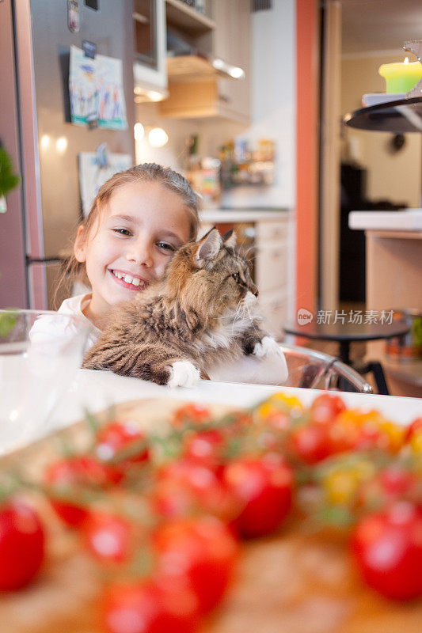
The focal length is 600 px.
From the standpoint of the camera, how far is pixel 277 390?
2.40ft

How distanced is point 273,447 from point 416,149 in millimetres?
6195

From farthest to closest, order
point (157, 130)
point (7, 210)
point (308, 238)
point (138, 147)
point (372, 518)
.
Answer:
point (308, 238) > point (157, 130) > point (138, 147) > point (7, 210) > point (372, 518)

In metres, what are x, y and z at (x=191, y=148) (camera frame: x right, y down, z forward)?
(-0.12, -1.04, 3.68)

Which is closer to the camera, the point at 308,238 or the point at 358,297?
the point at 358,297

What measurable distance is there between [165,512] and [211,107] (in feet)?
10.3

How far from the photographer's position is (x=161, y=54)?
245 centimetres

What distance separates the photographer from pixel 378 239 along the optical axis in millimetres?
2062

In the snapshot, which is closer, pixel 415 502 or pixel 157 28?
pixel 415 502

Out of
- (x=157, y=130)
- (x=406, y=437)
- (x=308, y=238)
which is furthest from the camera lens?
(x=308, y=238)

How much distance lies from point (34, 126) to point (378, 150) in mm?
4795

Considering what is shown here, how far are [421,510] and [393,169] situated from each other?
6.08m

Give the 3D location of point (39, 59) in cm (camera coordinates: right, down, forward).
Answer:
(-50, -75, 175)

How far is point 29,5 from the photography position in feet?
5.60

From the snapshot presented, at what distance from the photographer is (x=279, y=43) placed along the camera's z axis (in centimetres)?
307

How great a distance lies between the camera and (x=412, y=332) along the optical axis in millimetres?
2199

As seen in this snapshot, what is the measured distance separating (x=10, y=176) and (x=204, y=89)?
3080 mm

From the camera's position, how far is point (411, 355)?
2.26m

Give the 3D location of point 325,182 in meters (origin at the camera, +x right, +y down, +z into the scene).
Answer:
(0.75, -0.88, 3.91)

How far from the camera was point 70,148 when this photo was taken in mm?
1878

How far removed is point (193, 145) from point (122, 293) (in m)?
2.78

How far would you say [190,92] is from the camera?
132 inches

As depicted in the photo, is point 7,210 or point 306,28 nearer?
point 7,210
